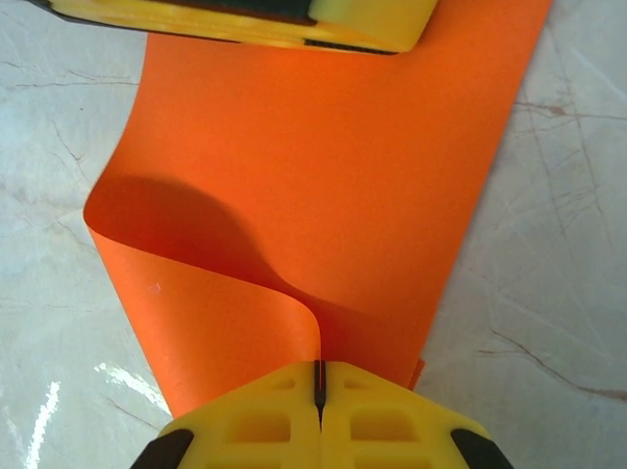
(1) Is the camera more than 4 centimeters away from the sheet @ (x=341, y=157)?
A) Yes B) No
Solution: A)
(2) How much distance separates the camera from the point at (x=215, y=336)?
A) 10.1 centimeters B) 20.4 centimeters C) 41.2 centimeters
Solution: A)
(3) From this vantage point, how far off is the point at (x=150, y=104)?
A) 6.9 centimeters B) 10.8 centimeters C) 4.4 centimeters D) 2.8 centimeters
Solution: B)
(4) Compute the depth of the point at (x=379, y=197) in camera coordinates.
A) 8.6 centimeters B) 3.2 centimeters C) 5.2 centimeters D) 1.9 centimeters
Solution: A)
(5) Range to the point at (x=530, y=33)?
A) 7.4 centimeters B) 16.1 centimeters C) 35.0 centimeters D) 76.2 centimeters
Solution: A)
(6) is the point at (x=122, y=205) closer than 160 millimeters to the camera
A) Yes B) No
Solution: A)
